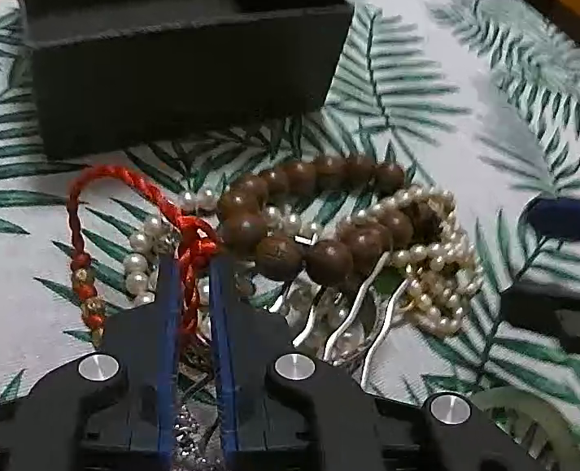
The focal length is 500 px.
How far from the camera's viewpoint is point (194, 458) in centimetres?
12.7

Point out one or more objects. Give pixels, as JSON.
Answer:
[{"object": "brown wooden bead bracelet", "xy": [302, 211]}, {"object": "open black box", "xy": [172, 23]}, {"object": "red cord bracelet", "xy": [115, 211]}]

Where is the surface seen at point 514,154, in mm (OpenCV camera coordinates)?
(123, -38, 250)

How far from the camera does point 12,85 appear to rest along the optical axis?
197 mm

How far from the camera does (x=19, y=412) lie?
65 millimetres

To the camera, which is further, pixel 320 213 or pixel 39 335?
pixel 320 213

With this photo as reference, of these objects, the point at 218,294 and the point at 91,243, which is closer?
the point at 218,294

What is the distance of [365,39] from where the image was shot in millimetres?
280

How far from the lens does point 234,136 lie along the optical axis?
0.211 metres

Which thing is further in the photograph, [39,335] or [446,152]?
[446,152]

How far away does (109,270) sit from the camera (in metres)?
0.161

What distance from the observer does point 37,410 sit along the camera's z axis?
0.066 m

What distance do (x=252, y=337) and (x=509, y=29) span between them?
352mm

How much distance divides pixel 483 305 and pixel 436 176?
6.6 cm

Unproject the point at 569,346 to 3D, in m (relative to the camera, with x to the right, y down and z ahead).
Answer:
(0.090, 0.038, 0.140)

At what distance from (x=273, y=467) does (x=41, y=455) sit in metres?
0.035

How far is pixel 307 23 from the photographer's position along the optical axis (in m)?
0.181

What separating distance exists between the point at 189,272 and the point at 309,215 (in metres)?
0.081
